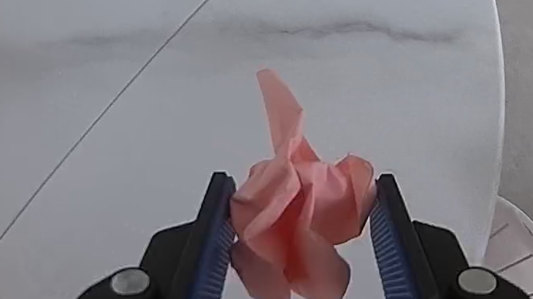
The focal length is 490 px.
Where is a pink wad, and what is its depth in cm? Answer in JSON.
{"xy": [298, 205], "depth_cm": 10.8}
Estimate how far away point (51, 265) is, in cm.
23.4
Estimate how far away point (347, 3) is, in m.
0.329
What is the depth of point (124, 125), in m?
0.279
